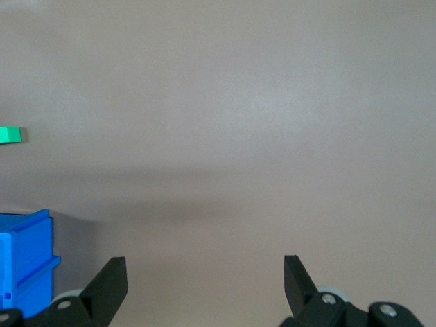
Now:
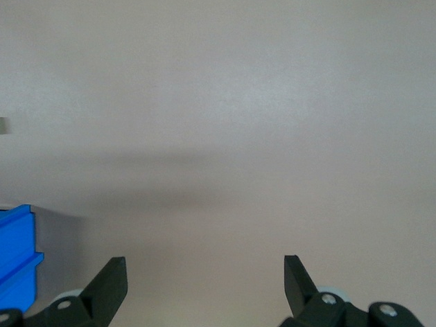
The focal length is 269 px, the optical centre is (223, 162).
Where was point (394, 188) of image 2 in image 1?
[401, 191]
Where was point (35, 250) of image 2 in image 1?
[53, 253]
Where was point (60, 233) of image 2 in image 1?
[76, 237]
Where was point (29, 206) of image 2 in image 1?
[48, 211]
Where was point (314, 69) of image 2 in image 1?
[317, 77]
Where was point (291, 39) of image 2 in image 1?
[294, 49]
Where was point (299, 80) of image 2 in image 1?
[303, 88]
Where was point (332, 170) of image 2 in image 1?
[338, 174]
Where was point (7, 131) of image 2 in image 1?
[29, 141]
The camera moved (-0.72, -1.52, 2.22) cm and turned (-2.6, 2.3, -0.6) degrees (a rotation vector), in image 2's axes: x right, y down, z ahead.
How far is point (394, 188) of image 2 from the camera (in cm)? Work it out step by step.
In image 1: (401, 191)
Lens distortion: small
Corrected for the turn = (401, 191) rotated by (2.6, -2.3, 0.6) degrees = (385, 180)
Parallax in x = 385 - 394 = -9 px, too small to triangulate
Estimated depth ~ 61.1 cm
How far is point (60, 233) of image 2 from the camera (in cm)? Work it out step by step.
In image 1: (76, 237)
Lens distortion: small
Corrected for the turn = (76, 237) rotated by (2.6, -2.3, 0.6) degrees = (63, 224)
Parallax in y = 224 - 233 = -9 px, too small to triangulate
Estimated depth ~ 62.1 cm
